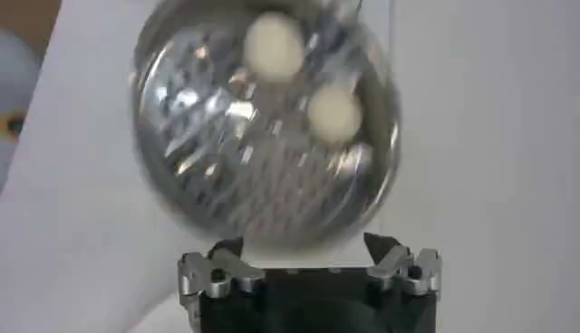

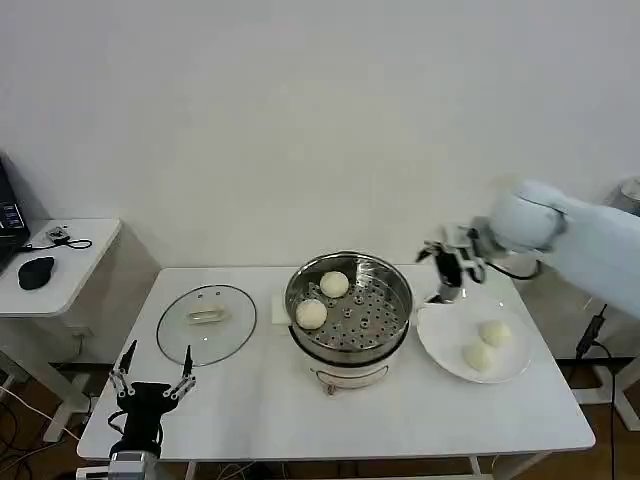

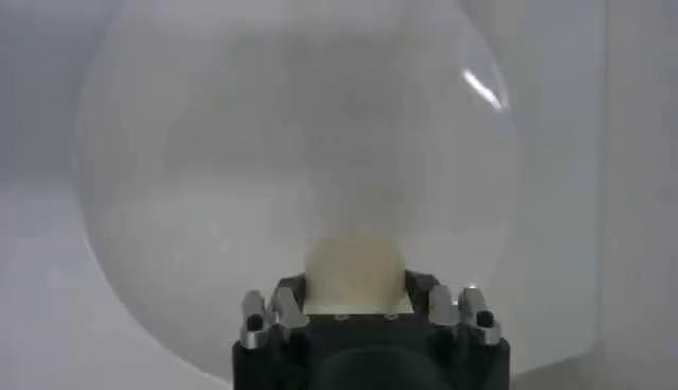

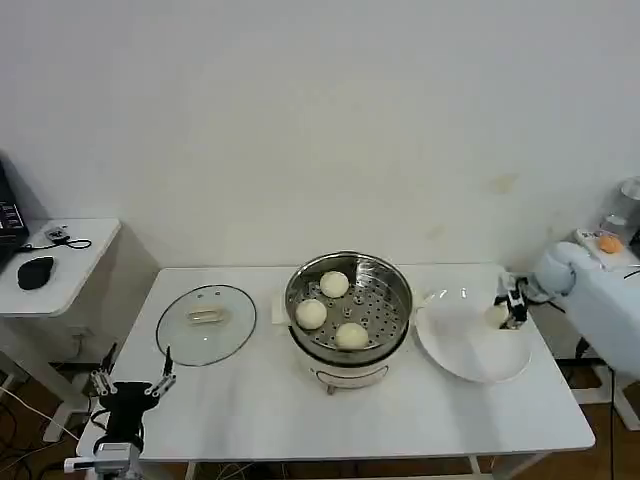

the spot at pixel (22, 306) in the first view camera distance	352 millimetres
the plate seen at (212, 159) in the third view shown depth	231 millimetres
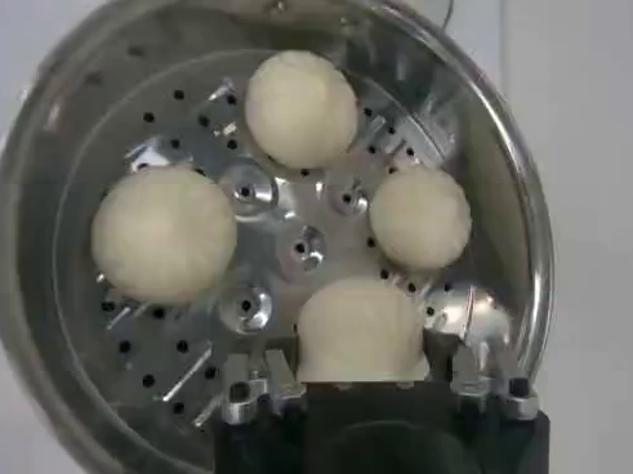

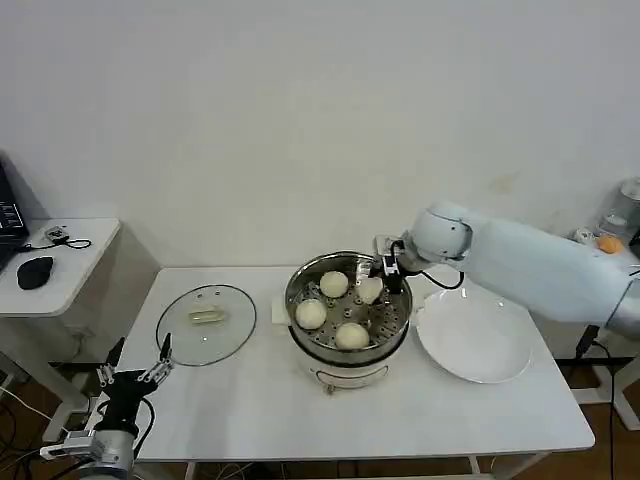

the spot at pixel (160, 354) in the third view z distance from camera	235 millimetres
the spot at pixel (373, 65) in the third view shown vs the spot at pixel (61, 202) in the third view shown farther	the spot at pixel (373, 65) in the third view shown
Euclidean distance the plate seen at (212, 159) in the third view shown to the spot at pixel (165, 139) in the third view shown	31 millimetres
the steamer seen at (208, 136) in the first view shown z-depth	329 millimetres
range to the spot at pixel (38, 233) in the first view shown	369 millimetres
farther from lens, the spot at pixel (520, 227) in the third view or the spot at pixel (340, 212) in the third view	the spot at pixel (520, 227) in the third view
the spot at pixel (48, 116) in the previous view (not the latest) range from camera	187 millimetres
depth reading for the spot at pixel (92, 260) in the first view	388 millimetres
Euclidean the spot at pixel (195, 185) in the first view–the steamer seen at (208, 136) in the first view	58 millimetres
